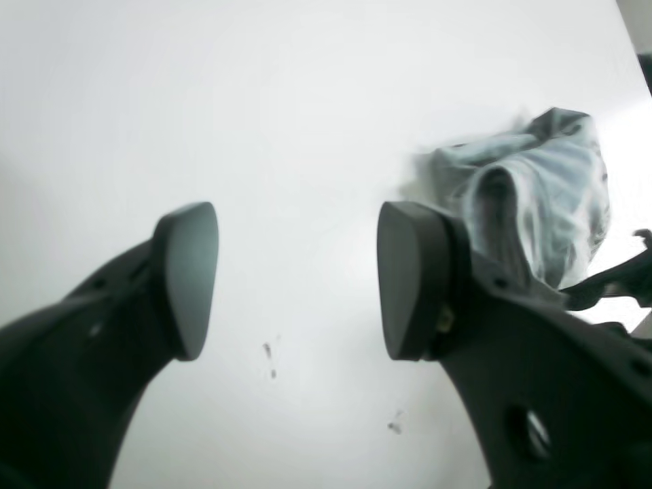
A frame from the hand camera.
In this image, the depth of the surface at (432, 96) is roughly 37 cm.
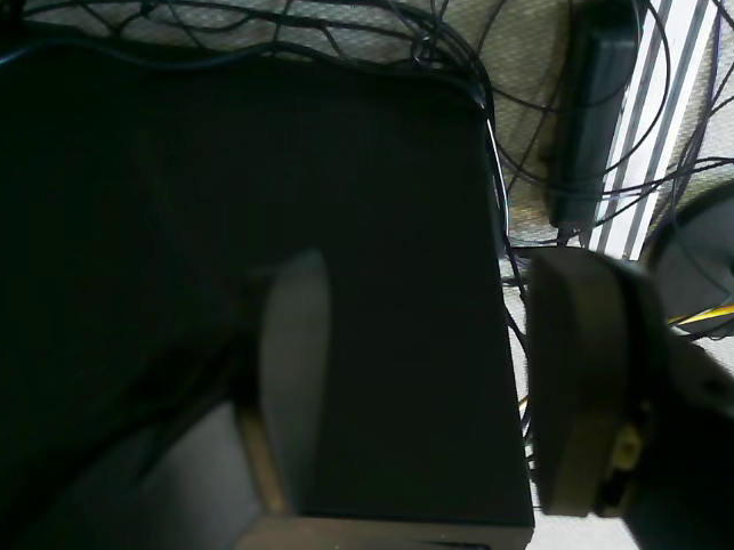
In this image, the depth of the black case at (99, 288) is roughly 35 cm.
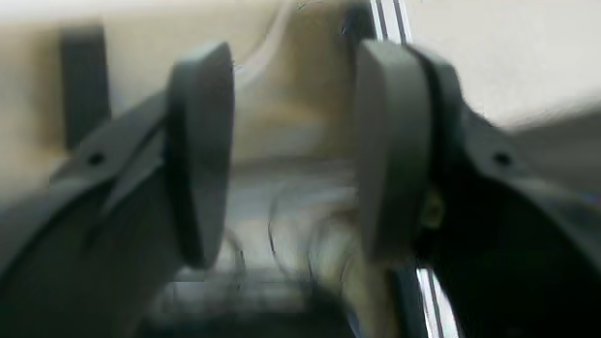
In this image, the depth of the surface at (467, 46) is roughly 98 cm.
